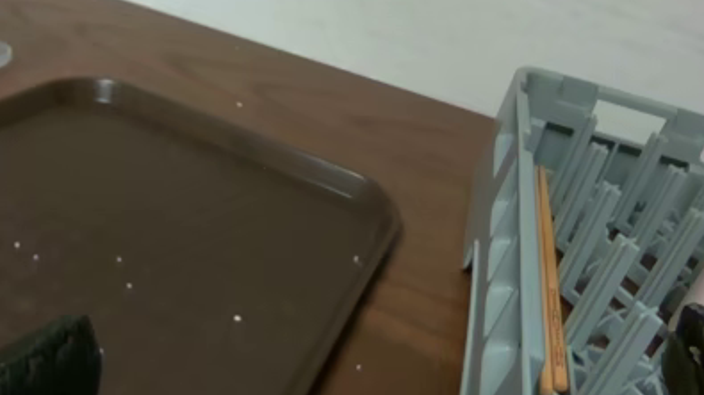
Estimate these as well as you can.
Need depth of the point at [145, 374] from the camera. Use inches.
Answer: 11.1
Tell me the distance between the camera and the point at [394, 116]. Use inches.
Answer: 22.3
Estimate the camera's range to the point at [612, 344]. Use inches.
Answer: 10.5
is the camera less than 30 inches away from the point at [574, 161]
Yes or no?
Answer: yes
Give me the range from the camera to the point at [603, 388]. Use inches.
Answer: 10.9
